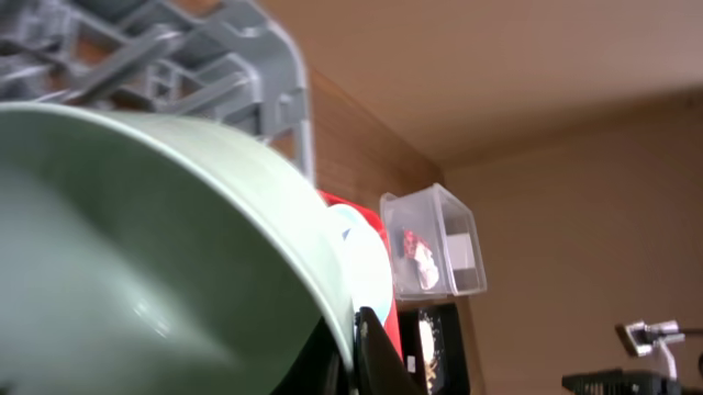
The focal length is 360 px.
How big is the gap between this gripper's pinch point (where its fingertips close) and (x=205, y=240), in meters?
0.06

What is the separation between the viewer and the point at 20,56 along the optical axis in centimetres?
19.2

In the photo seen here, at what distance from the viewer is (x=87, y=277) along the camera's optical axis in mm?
113

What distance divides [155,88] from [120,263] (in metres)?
0.19

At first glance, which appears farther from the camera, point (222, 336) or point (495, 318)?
point (495, 318)

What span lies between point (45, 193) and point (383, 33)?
0.45m

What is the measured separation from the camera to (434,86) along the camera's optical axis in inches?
24.61

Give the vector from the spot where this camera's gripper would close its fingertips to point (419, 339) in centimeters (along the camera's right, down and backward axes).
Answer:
(10.4, 18.3, -45.0)

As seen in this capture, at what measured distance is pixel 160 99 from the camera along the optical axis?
26.2 centimetres

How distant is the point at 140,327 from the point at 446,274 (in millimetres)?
479

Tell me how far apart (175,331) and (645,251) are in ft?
3.51

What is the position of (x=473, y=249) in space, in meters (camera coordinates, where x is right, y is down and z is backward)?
(0.281, 0.118, -0.822)

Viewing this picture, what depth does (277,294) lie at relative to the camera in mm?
118

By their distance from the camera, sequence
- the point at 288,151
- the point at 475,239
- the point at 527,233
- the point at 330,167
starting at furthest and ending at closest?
the point at 527,233 > the point at 475,239 > the point at 330,167 > the point at 288,151

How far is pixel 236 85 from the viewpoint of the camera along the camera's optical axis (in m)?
0.23

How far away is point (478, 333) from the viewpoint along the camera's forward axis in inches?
41.32

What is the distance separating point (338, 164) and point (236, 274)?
410 mm

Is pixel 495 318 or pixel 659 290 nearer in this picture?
pixel 659 290

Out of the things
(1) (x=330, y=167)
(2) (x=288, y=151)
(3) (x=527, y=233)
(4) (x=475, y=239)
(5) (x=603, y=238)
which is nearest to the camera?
(2) (x=288, y=151)

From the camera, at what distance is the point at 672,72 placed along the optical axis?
687 millimetres

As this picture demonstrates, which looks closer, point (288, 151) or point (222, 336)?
point (222, 336)

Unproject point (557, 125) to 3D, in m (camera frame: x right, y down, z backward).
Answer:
(0.512, -0.182, -0.882)

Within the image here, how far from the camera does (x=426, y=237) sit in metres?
0.57

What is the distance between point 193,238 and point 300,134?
156mm

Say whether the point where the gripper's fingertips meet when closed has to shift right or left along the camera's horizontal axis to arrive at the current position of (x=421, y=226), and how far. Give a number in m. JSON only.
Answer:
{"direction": "right", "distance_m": 0.114}

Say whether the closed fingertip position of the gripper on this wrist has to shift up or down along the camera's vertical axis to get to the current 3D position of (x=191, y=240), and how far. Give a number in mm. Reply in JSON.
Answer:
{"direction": "up", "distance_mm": 19}

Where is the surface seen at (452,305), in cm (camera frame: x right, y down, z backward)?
(21.8, 23.4, -77.5)
